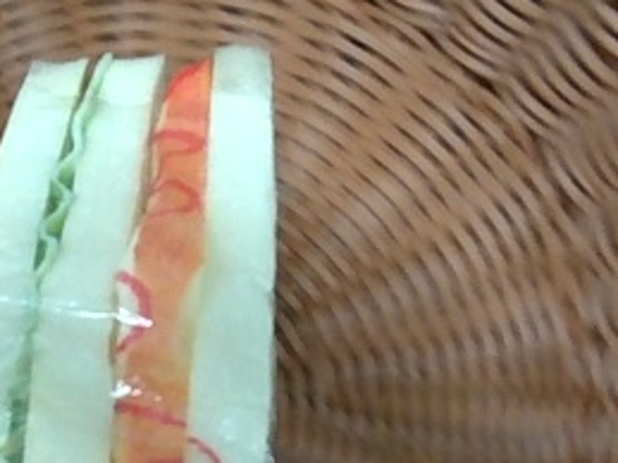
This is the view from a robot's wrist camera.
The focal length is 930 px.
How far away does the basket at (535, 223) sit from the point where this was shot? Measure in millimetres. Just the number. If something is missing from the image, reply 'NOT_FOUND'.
243

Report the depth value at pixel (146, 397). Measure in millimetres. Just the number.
128

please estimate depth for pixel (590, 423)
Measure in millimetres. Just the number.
247

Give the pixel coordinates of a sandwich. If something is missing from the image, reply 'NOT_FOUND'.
(101, 461)

